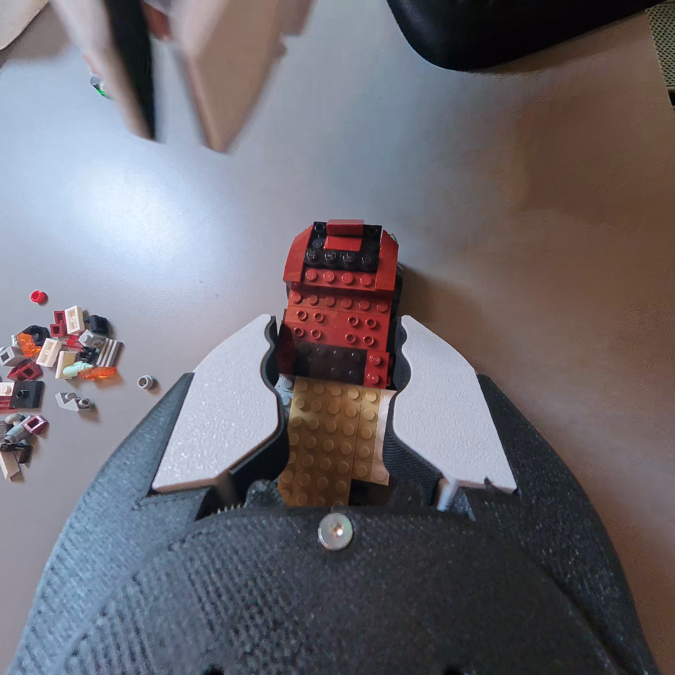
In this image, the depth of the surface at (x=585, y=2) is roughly 15 centimeters.
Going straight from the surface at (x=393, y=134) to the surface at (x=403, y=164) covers 2 centimeters.
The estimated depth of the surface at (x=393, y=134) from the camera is 17 centimeters.
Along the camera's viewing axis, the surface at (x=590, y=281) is 14 centimeters out.
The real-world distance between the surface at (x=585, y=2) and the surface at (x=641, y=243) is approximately 14 centimeters.
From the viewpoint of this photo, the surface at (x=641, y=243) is 14 centimeters away.
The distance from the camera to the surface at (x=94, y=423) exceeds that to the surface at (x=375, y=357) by 4 centimeters.
